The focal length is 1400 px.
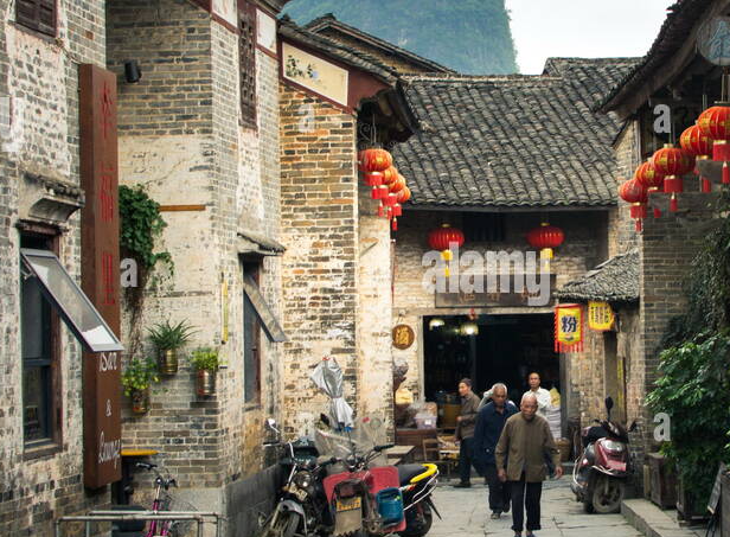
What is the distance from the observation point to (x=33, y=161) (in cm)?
1065

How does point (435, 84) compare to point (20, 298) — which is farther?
point (435, 84)

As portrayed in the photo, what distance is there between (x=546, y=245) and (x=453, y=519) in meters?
10.3

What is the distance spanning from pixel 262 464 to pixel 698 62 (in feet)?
23.2

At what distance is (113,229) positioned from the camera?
40.0 ft

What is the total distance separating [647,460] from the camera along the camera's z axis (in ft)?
59.2

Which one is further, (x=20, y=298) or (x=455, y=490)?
(x=455, y=490)

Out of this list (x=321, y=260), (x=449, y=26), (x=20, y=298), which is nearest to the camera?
(x=20, y=298)

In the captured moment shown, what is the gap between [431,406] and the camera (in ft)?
83.1

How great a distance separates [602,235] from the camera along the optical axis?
92.0 ft

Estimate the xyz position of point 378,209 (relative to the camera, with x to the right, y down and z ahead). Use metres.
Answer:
(0.23, -0.97, 23.08)

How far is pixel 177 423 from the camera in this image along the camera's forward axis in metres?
14.9

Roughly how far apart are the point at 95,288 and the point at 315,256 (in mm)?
8305

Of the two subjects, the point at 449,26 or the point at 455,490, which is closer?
the point at 455,490

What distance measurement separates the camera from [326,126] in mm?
19914

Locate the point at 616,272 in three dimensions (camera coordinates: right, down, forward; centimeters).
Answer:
(410, 5, 2250)

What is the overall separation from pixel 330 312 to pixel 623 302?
4537 millimetres

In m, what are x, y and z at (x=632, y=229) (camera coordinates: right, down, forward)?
(4.78, -0.71, 24.73)

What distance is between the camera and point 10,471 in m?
9.91

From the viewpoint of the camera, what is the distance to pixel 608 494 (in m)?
18.8

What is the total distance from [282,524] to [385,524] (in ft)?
3.84

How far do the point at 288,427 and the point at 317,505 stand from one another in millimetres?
4634

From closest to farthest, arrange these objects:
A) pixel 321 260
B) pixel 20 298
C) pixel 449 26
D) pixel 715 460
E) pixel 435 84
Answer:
pixel 20 298 → pixel 715 460 → pixel 321 260 → pixel 435 84 → pixel 449 26
